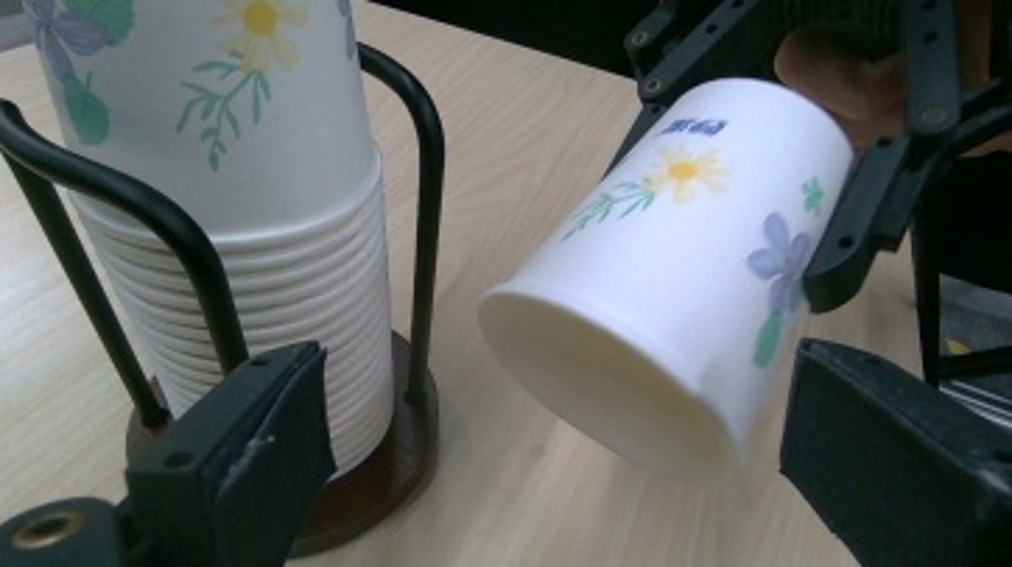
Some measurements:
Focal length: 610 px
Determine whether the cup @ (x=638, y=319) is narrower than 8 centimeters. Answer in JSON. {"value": true}
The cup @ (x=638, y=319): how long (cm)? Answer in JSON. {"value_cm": 9.1}
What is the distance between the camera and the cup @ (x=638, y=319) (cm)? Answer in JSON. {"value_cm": 10.9}
